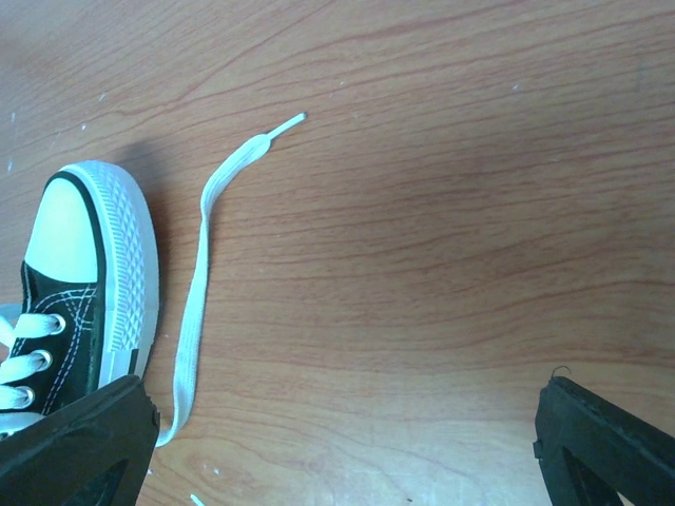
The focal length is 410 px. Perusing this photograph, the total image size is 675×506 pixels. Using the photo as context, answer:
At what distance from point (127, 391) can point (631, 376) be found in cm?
12.7

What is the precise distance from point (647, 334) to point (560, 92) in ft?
0.248

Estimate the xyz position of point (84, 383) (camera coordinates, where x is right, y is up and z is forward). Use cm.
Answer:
(-11.5, -5.9, 18.5)

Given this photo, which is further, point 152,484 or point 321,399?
point 152,484

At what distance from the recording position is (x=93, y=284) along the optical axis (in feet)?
0.596

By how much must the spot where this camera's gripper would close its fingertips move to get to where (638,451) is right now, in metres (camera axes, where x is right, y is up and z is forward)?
(0.044, 0.004, -0.035)

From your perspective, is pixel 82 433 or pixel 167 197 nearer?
pixel 82 433

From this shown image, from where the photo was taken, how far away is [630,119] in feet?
0.387

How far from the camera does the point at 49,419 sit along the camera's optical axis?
68 millimetres

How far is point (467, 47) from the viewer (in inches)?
5.65

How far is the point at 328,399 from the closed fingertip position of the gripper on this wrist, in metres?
0.068

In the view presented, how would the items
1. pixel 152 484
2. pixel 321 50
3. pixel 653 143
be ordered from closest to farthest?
pixel 653 143, pixel 321 50, pixel 152 484

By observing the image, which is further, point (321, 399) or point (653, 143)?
point (321, 399)

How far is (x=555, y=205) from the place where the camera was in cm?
12.6

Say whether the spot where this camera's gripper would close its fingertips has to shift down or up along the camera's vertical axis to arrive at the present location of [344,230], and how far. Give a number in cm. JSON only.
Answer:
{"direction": "up", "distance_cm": 4.2}

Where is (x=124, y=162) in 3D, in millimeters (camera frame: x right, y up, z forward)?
(-124, 52, 239)

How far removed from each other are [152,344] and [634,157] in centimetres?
21.7

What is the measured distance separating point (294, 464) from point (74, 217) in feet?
0.473

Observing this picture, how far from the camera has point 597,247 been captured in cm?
11.9

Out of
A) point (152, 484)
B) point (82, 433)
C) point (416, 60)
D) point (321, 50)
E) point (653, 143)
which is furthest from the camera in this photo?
point (152, 484)

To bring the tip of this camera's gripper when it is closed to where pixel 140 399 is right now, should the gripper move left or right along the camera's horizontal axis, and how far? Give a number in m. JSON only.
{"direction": "left", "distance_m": 0.043}

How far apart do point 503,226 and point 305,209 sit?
0.078 meters

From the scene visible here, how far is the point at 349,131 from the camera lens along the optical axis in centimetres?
16.5

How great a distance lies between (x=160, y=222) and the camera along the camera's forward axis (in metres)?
0.218

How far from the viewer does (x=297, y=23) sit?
0.601 feet

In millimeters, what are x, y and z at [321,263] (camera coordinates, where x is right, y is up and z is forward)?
(-7, -4, 166)

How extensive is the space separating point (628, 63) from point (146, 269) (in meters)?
0.201
